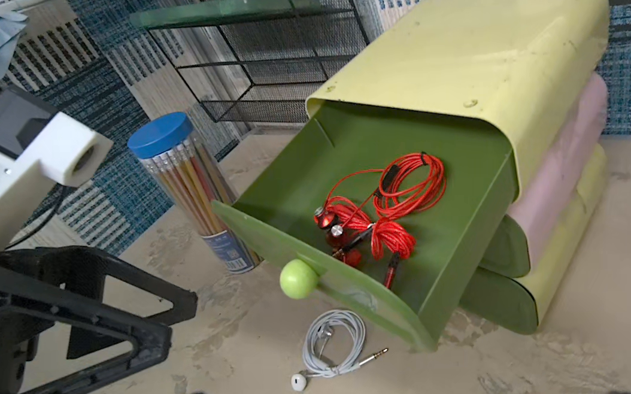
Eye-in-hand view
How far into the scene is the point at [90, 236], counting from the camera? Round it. 82 cm
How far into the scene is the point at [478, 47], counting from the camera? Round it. 29 cm
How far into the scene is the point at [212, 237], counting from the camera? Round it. 57 cm
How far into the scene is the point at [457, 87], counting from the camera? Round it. 26 cm
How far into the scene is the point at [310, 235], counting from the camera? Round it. 35 cm
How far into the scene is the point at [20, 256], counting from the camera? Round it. 27 cm
